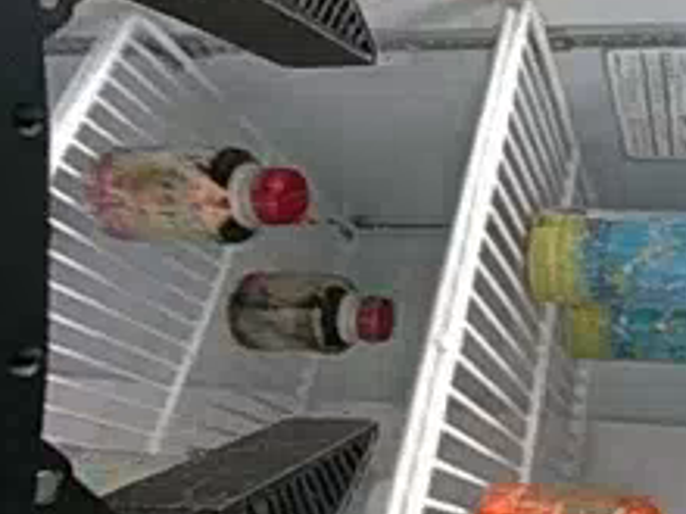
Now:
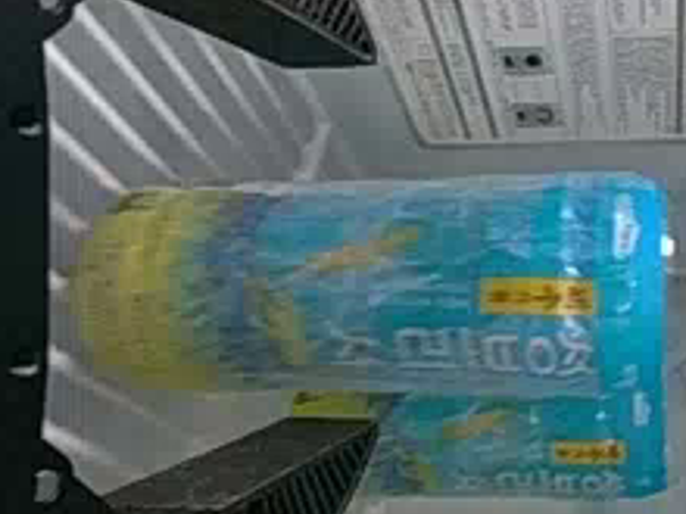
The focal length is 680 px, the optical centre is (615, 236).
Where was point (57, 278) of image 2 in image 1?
[519, 255]
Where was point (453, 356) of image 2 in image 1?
out of view
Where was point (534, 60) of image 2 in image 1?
out of view
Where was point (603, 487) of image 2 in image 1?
out of view
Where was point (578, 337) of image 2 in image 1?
out of view
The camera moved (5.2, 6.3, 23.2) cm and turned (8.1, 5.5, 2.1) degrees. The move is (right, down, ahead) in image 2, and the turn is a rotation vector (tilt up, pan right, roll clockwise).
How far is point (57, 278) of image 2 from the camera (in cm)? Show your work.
Match in image 1: (519, 255)
Lens distortion: too large to triangulate
Depth ≈ 18.2 cm
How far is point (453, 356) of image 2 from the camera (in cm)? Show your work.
Match in image 1: out of view, so can't triangulate
Depth ≈ 18.0 cm
